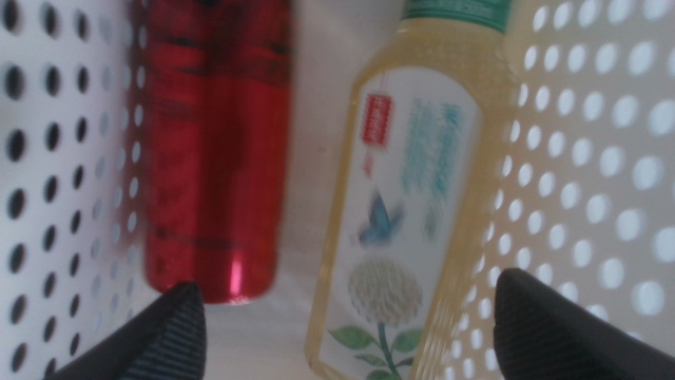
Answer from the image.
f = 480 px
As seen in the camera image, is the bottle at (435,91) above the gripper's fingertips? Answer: Yes.
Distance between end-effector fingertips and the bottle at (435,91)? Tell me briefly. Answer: Measured from the fingertips, the bottle at (435,91) is 9.0 cm away.
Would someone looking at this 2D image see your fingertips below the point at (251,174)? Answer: Yes.
